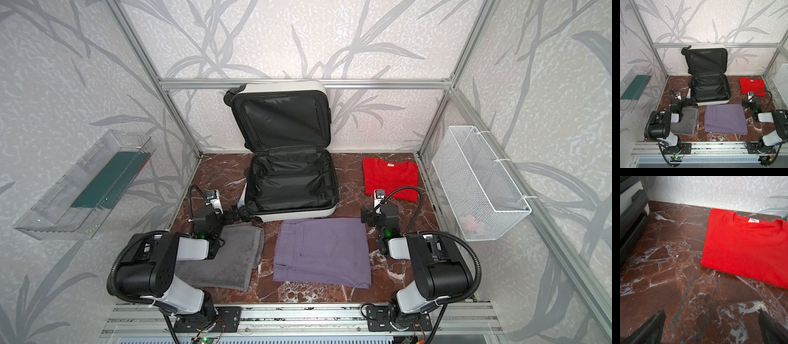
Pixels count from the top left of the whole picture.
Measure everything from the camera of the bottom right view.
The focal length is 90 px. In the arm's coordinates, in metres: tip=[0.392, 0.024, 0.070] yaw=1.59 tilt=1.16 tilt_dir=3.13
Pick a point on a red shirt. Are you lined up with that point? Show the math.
Red shirt: at (753, 251)
Spot straight below the gripper: (706, 325)
Offset right in the image: about 0.110 m
Offset up in the image: about 0.137 m
Image right, in the arm's axes = (cos(yaw), sin(yaw)) = (cos(1.59), sin(1.59)) = (-0.019, 1.000)
Image up, in the arm's axes = (-sin(yaw), cos(yaw)) = (-1.000, -0.019)
Move = offset right * image right + offset up * image up = 0.110 * (-0.019, 1.000) + 0.137 * (-1.000, -0.019) = (-0.139, 0.107) m
New position = tip + move = (0.392, 0.024) + (-0.139, 0.107) = (0.253, 0.131) m
Distance to move = sqrt((-0.139)^2 + 0.107^2) = 0.175 m
Lined up (within 0.02 m)? 0.175 >= 0.02, so no
